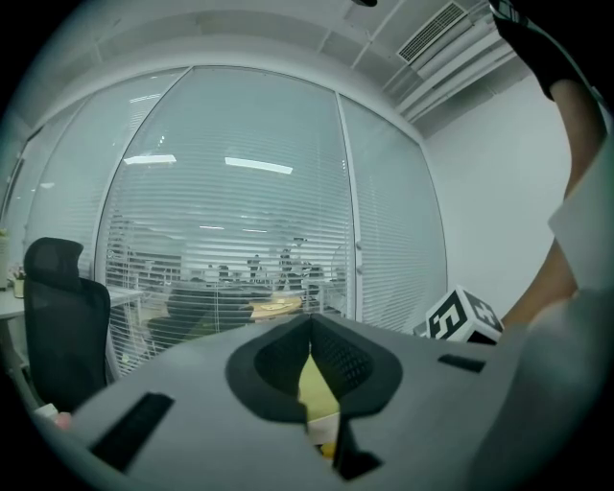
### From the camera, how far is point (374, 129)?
~84.6 centimetres

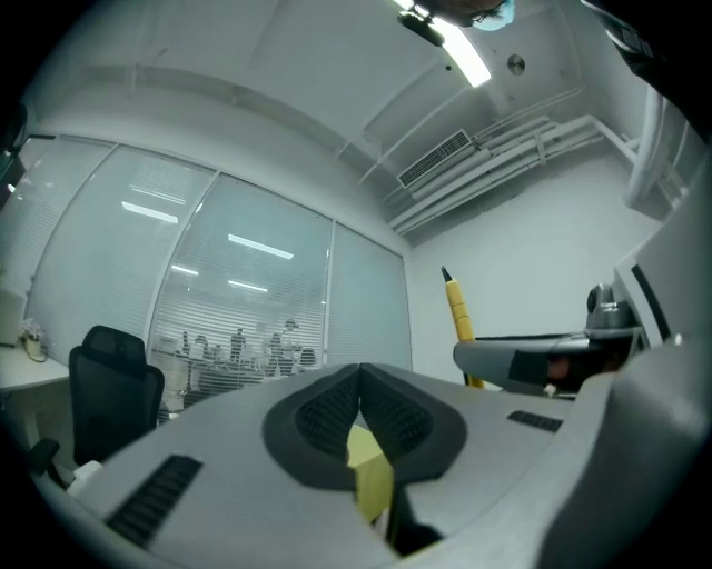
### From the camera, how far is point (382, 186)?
~238.9 centimetres

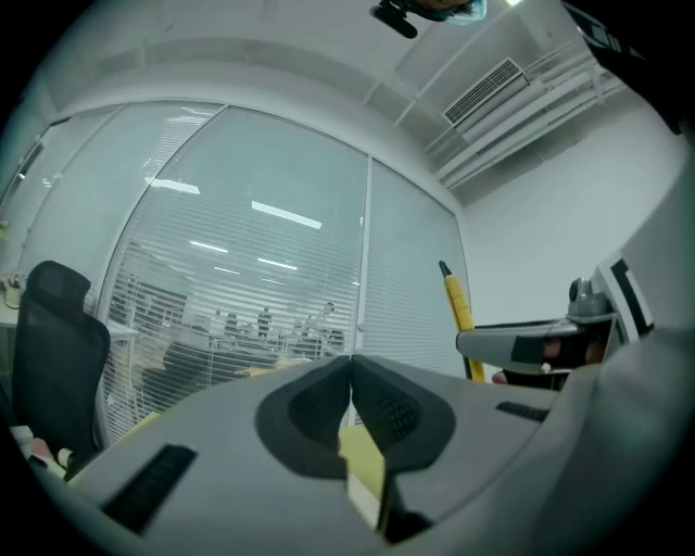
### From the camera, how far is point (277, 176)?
~68.5 centimetres

